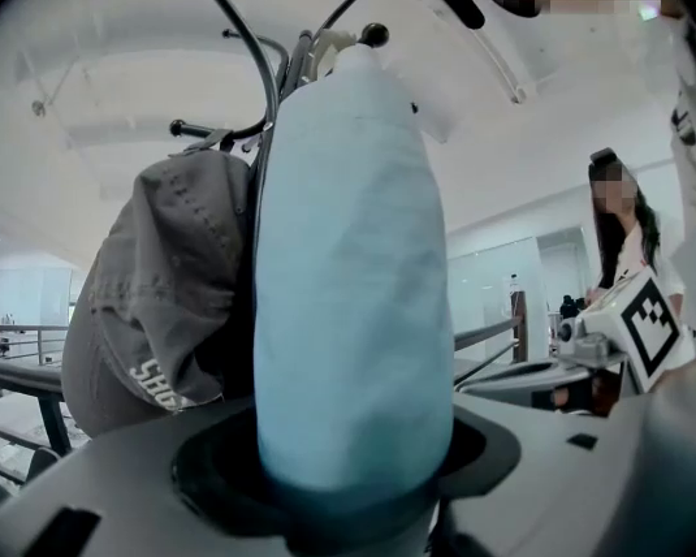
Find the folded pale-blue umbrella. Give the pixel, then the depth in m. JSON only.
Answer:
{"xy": [348, 283], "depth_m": 0.060}

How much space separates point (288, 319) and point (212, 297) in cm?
8.9

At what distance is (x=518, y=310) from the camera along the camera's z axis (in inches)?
67.27

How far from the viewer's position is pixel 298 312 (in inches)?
2.38

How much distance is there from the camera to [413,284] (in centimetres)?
6.5

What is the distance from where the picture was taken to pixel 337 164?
0.07 m

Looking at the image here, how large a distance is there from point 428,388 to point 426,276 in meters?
0.04

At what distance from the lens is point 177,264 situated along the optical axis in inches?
3.82

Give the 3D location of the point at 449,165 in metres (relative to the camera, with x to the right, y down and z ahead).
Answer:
(1.523, -1.723, 2.579)

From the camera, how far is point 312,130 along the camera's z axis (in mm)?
70

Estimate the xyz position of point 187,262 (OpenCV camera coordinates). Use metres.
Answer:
(-0.101, -0.011, 0.105)

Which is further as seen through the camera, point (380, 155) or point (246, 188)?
point (246, 188)

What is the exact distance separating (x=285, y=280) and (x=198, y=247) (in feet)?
0.29

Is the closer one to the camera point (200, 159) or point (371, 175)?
point (371, 175)

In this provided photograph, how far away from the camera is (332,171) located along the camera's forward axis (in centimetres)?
6.7

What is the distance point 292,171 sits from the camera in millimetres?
71

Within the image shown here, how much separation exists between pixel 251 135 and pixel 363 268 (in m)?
0.22
